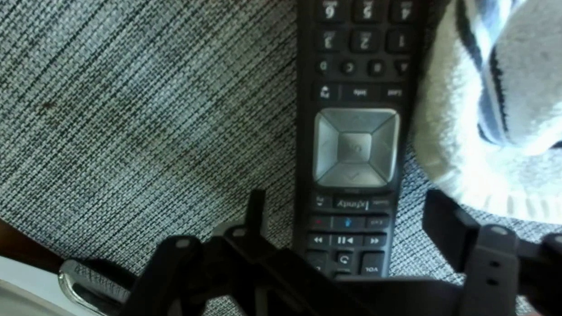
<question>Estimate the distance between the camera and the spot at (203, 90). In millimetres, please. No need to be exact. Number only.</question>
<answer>157</answer>
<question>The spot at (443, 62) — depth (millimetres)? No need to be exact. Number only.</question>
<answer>106</answer>
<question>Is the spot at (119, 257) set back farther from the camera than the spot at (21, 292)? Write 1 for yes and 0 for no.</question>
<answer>1</answer>
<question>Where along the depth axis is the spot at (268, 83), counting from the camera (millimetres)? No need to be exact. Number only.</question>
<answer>155</answer>
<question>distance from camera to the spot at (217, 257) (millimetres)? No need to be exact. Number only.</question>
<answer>113</answer>
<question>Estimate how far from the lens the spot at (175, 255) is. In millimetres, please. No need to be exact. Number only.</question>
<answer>103</answer>
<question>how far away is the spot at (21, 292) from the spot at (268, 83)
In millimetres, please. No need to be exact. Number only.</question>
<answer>158</answer>
